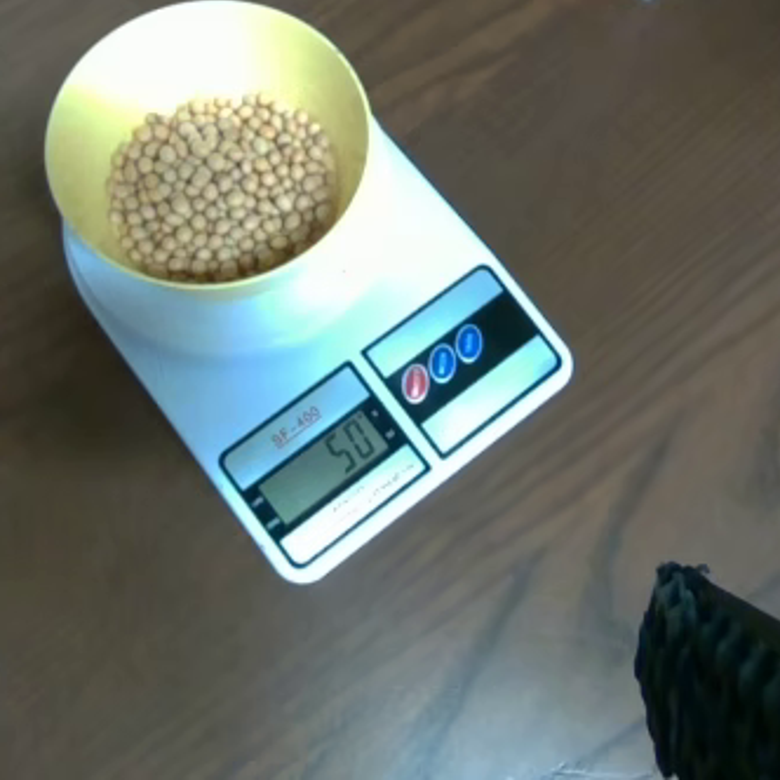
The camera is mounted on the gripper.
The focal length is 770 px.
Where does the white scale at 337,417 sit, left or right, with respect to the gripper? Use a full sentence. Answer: To bring the tool in line with the white scale at 337,417, nudge it right.
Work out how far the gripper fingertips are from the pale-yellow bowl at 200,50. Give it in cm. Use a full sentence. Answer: The pale-yellow bowl at 200,50 sits 26.7 centimetres from the gripper's fingertips.
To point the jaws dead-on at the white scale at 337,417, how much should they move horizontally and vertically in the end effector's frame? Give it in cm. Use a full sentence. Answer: To center the white scale at 337,417 on the tool axis, the gripper moves 1.0 centimetres right and 8.6 centimetres down.
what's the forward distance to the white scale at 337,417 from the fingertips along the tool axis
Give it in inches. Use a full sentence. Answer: For the fingertips to be even with the white scale at 337,417, the arm must advance 7.8 inches.
